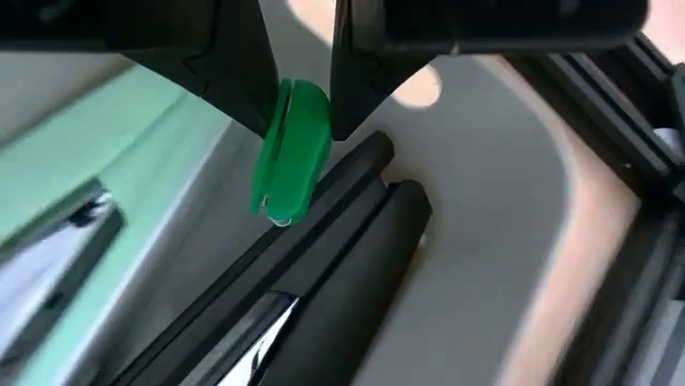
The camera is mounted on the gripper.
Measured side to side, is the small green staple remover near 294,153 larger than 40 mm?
nope
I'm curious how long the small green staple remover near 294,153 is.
approx. 38 mm
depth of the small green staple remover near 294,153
approx. 93 mm
